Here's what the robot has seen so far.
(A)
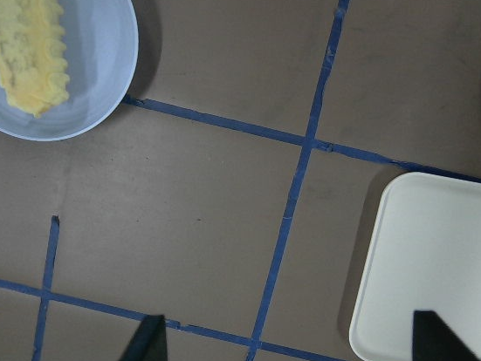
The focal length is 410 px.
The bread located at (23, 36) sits 36.9 centimetres from the camera.
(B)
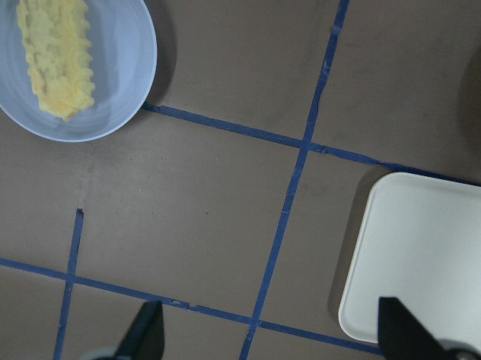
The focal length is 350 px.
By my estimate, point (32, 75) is 36.6 centimetres from the camera.
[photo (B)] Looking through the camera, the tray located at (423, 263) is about 43.6 centimetres away.
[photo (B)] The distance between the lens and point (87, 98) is 37.5 centimetres.
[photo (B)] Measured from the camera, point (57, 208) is 43.9 centimetres away.
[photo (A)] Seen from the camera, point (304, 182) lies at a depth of 42.8 centimetres.
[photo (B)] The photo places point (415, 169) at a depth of 41.7 centimetres.
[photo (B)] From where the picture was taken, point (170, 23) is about 39.5 centimetres away.
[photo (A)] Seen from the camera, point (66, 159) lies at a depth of 44.1 centimetres.
